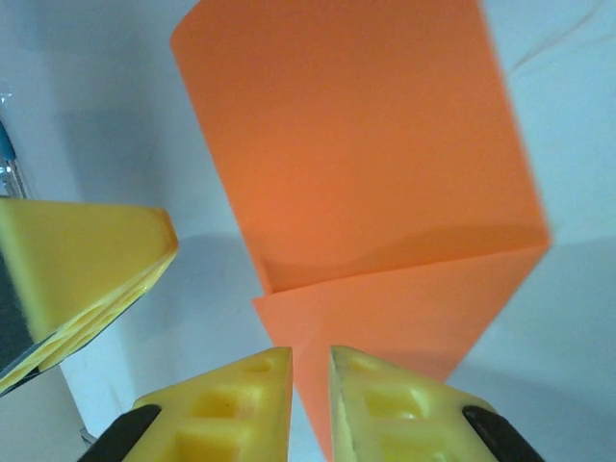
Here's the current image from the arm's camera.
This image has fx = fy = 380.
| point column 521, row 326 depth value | 9.2 centimetres |
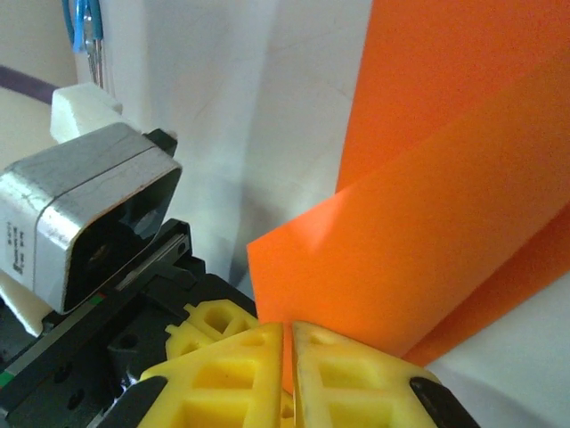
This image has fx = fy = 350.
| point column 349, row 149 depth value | 11.0 centimetres |
